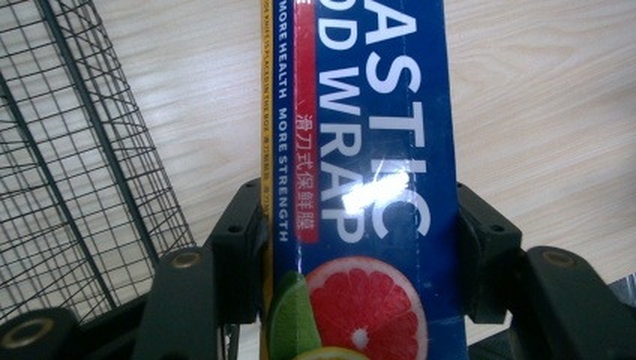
(1) Find the depth of the spot at x=357, y=240. I need it in metres.
Solution: 0.077 m
(2) At which pixel can you see any box, and how far away, in metres?
Solution: x=368, y=150, 0.081 m
